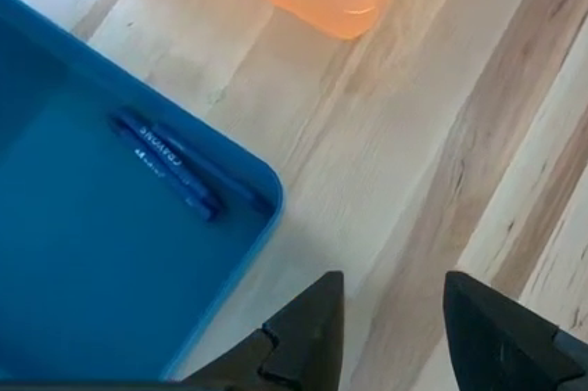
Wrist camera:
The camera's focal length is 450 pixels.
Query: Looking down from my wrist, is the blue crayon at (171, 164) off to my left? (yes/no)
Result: Yes.
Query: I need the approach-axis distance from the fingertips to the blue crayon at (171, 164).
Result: Around 16.3cm.
